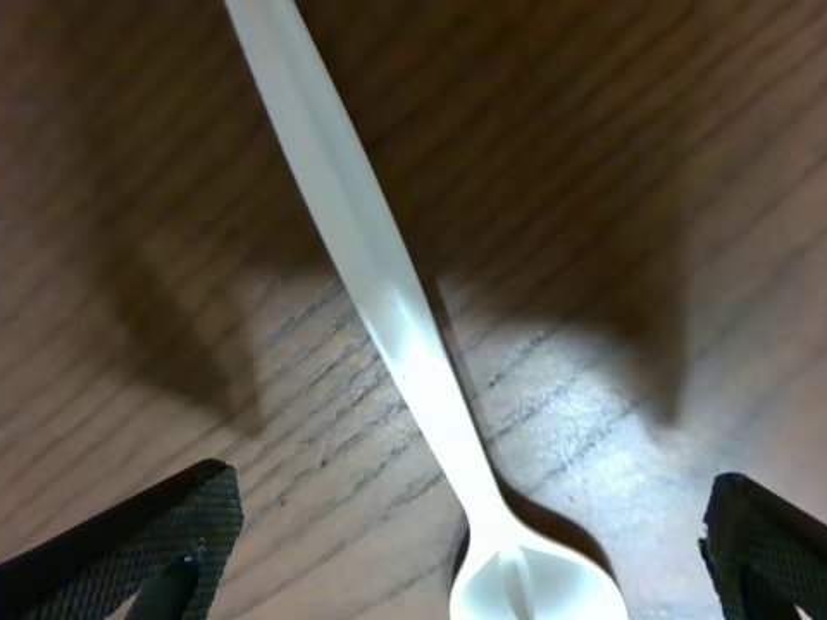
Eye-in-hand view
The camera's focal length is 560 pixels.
| fingertip distance (the white spoon at x=526, y=577) | 1.4 inches |
